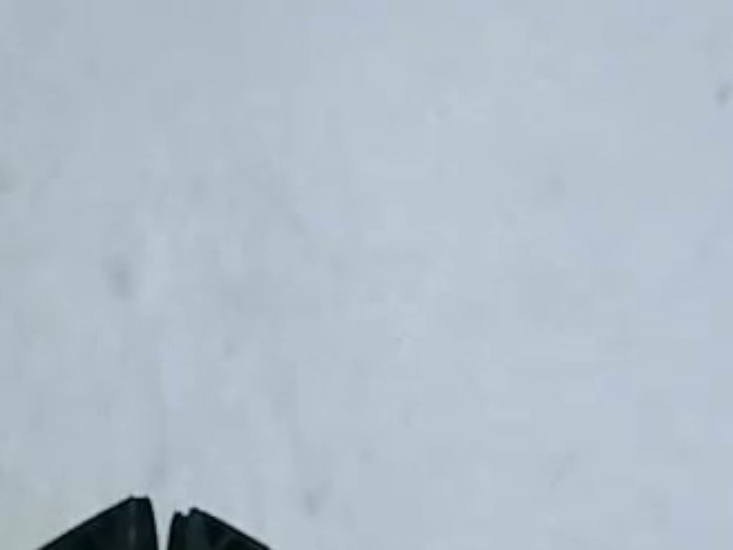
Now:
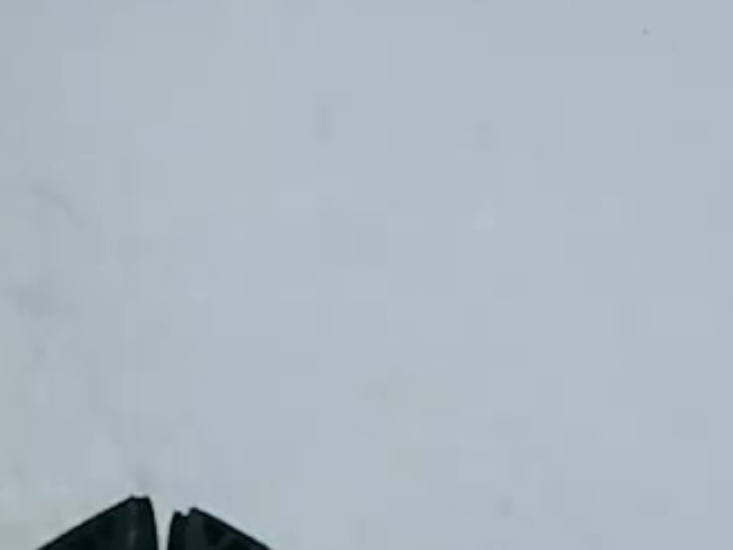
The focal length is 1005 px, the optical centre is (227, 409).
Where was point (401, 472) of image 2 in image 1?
[559, 546]
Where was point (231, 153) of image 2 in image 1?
[452, 189]
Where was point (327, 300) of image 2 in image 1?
[518, 358]
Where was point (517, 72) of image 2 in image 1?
out of view
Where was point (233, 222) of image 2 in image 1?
[441, 258]
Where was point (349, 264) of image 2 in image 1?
[547, 327]
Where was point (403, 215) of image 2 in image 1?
[608, 291]
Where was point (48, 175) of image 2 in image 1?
[272, 170]
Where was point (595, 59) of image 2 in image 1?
out of view
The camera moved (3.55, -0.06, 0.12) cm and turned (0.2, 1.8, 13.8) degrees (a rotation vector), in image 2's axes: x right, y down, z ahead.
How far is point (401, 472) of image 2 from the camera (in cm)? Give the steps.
Same point in image 1: (559, 546)
Lens distortion: small
Without the rotation = (559, 546) rotated by (-0.2, -1.8, -13.8) degrees = (548, 470)
Shift in x = 548 - 401 = 147 px
Pixels from centre = 548 - 227 = 321 px
Depth = (focal length * move right - pixels from centre * move ahead) / shift = (1005 * 3.55 - 321 * 0.12) / 147 = (3567.75 - 38.52) / 147 = 3529.23 / 147 = 24.0 cm
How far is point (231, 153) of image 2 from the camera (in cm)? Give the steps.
Same point in image 1: (452, 189)
Lens distortion: small
Without the rotation = (452, 189) rotated by (-0.2, -1.8, -13.8) degrees = (361, 151)
Shift in x = 361 - 231 = 130 px
Pixels from centre = 361 - 227 = 134 px
Depth = (focal length * move right - pixels from centre * move ahead) / shift = (1005 * 3.55 - 134 * 0.12) / 130 = (3567.75 - 16.08) / 130 = 3551.67 / 130 = 27.3 cm
